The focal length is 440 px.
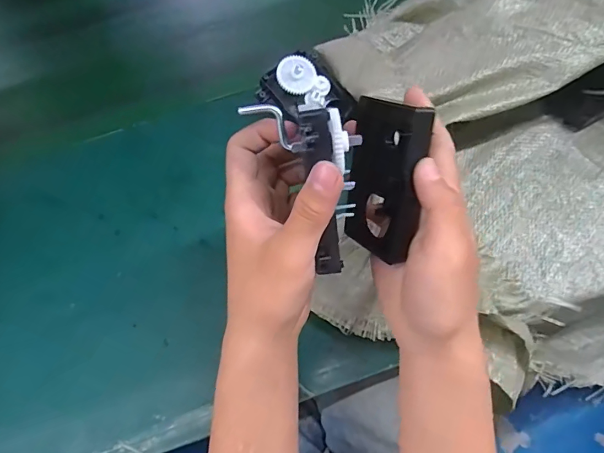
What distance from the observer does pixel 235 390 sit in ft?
0.969

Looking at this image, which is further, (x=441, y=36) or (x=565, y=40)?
(x=441, y=36)

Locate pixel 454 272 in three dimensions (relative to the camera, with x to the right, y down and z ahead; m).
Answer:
(0.084, 0.026, 0.244)

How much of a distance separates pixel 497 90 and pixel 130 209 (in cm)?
38.1

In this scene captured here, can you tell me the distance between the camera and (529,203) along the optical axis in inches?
17.10

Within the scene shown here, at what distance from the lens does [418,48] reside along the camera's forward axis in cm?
45.1

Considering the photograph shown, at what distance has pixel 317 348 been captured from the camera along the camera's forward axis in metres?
0.383

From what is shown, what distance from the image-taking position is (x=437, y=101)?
1.358 ft

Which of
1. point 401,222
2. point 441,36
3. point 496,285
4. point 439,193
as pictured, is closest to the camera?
point 439,193

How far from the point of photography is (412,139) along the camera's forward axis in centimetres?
26.0

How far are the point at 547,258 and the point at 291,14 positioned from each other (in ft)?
1.390

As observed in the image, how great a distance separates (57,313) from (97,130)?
212 millimetres

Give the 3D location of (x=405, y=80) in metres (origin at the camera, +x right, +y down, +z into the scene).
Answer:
(0.101, -0.142, 0.428)

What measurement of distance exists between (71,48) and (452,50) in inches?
18.48

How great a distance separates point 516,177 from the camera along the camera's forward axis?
447mm

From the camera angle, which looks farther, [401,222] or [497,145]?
[497,145]

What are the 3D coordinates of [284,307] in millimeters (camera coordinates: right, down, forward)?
(-10, 48, 261)

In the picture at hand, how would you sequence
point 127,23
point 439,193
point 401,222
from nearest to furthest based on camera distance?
point 439,193 → point 401,222 → point 127,23

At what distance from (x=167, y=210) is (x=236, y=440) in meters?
0.250

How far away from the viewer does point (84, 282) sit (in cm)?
42.7

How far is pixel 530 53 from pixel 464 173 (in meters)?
0.122

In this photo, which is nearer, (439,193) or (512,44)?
(439,193)

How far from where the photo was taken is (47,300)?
421 mm
